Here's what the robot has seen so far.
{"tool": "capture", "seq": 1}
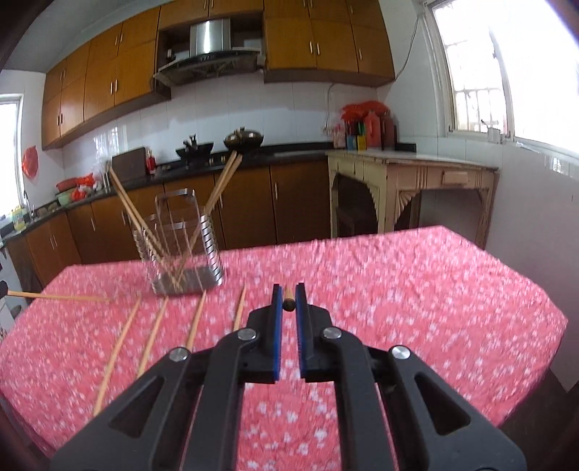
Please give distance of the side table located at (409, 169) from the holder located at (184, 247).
762 mm

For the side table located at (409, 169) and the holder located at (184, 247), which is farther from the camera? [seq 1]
the side table

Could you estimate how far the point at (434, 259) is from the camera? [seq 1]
409 mm

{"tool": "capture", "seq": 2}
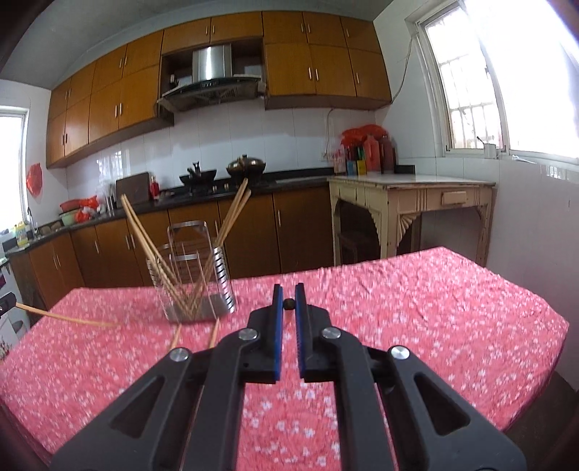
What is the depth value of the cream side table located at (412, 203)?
763 mm

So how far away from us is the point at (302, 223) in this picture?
1555 mm

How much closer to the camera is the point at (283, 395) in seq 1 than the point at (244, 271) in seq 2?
1407 mm

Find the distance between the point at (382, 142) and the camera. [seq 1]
1645 mm

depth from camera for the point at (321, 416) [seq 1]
161 mm

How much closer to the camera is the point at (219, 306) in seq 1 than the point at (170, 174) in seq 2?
1487 mm

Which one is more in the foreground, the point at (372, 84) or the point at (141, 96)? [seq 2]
the point at (141, 96)

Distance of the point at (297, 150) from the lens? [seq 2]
1952 mm

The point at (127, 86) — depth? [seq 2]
1188 mm

